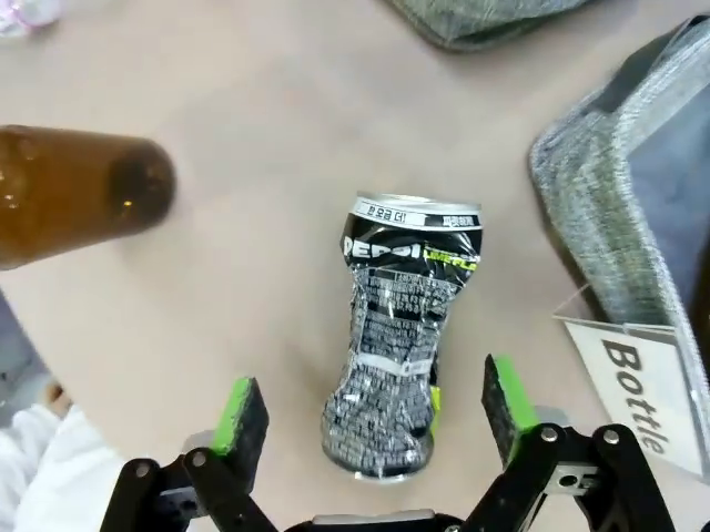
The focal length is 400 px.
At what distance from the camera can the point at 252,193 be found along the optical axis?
204 mm

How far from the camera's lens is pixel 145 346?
8.98 inches

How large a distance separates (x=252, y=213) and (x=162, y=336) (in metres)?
0.097

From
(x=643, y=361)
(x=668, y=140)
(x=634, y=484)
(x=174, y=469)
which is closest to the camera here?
(x=634, y=484)

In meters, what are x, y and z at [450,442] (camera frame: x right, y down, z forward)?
(0.058, 0.103, 0.223)

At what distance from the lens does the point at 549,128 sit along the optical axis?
0.182 m

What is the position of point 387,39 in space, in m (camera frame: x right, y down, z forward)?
(0.017, -0.119, 0.182)

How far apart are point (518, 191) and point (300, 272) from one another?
0.121 metres

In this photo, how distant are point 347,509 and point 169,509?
0.620ft

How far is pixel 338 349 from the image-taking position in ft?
0.710

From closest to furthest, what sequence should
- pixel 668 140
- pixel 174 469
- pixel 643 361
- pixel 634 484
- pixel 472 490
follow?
pixel 634 484 < pixel 174 469 < pixel 643 361 < pixel 668 140 < pixel 472 490

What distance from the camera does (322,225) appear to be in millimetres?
204

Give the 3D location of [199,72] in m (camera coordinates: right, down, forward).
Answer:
(-0.086, -0.111, 0.193)

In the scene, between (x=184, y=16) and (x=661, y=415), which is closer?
(x=661, y=415)

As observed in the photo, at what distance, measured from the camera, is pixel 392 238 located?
0.153m

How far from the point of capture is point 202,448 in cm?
9.6

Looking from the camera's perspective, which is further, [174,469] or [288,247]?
[288,247]

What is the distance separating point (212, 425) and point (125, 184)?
157 millimetres

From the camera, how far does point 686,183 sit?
176 mm

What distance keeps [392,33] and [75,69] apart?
20.5cm

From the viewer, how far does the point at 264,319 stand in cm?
21.7

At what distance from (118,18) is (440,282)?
251 mm

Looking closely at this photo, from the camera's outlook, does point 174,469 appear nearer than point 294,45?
Yes
